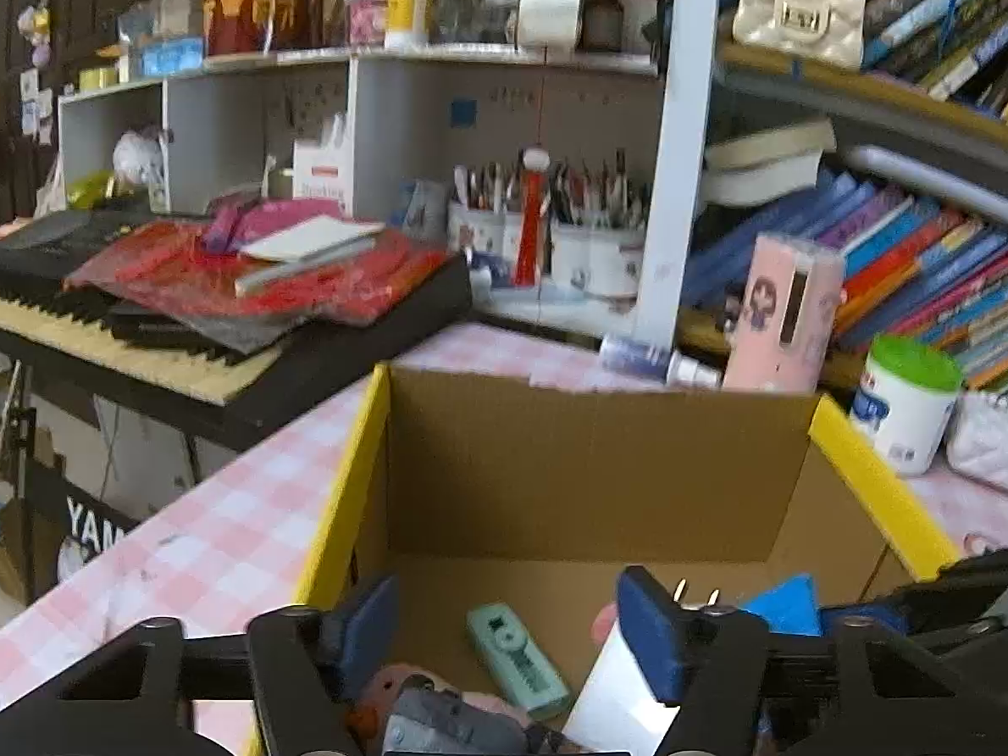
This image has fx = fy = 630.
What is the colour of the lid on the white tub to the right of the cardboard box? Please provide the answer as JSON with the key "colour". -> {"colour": "green"}
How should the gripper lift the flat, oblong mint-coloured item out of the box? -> Grip it gently across its narrow sides.
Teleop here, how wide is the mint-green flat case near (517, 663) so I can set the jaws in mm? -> 26
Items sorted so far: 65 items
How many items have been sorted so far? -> 65 items
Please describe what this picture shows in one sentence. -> A two-jawed gripper is positioned over an open cardboard box holding several small items, on a checked cloth beside a keyboard instrument and shelves of books and pens.
